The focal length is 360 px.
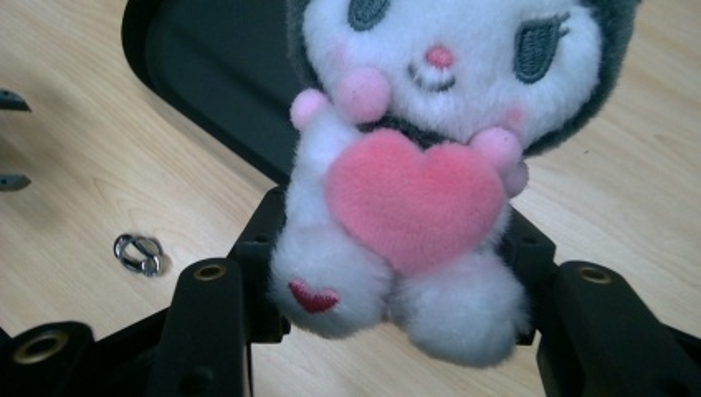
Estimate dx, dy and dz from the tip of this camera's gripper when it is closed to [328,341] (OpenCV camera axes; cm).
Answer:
(-2.5, 9.9, 15.3)

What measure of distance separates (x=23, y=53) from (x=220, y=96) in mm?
208

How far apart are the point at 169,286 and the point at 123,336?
9.78 inches

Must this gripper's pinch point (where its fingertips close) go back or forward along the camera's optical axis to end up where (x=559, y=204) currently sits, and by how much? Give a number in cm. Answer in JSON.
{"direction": "forward", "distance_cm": 15.4}

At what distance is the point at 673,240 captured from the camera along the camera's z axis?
0.25 meters

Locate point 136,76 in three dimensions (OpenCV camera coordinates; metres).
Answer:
(-0.175, -0.099, 0.292)

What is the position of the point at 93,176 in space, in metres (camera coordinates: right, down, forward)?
(-0.223, -0.019, 0.310)

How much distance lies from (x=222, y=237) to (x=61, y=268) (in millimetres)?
141

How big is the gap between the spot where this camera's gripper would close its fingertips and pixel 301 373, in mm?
199

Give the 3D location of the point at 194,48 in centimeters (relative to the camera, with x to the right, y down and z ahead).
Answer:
(-13.9, -13.3, 31.9)

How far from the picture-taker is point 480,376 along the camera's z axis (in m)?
0.25

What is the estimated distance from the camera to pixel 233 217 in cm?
29.0

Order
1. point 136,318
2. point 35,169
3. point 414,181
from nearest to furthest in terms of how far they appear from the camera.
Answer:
point 414,181, point 136,318, point 35,169

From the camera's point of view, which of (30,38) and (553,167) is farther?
(30,38)

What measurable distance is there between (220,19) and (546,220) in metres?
0.32

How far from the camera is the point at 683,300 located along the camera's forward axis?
24.6 cm

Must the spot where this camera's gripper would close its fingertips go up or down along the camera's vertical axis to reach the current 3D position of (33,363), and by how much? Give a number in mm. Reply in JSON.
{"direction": "down", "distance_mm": 17}

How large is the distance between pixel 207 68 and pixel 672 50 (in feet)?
1.24

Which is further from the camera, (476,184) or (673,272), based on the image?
(673,272)

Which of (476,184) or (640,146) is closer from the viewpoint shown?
(476,184)

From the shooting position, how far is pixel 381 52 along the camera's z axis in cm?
6.5

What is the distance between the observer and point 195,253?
0.29 metres

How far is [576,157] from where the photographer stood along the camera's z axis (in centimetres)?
27.1

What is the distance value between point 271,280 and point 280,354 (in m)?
0.22

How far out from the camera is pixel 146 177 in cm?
30.4

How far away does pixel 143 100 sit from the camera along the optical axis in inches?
12.52

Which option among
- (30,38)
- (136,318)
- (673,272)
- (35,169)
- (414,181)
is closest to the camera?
(414,181)
